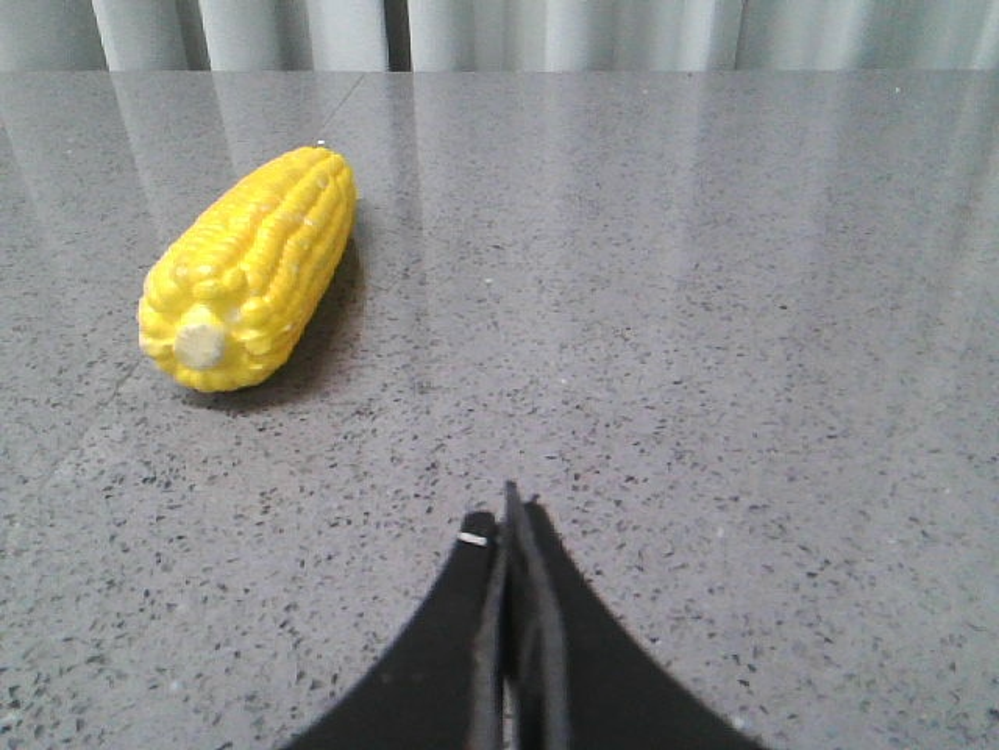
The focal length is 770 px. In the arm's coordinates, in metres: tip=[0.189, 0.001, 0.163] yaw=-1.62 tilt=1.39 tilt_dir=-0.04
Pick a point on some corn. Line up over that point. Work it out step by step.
Corn: at (252, 266)
Where the gripper would land: below the picture
Offset right in the picture ≈ -0.078 m
Offset up in the picture ≈ 0.131 m
Picture right, in the arm's axes = (cos(yaw), sin(yaw)) = (cos(-1.62), sin(-1.62)) = (-0.049, -0.999)
Picture up, in the arm's axes = (-sin(yaw), cos(yaw)) = (0.999, -0.049)
Move = offset right × picture right + offset up × picture up = -0.078 × (-0.049, -0.999) + 0.131 × (0.999, -0.049) = (0.135, 0.072) m
Goal = tip + move = (0.189, 0.001) + (0.135, 0.072) = (0.324, 0.073) m
Distance to move = √(0.135² + 0.072²) = 0.153 m
Lined up before the move (within 0.02 m)? 0.153 ≥ 0.02, so no
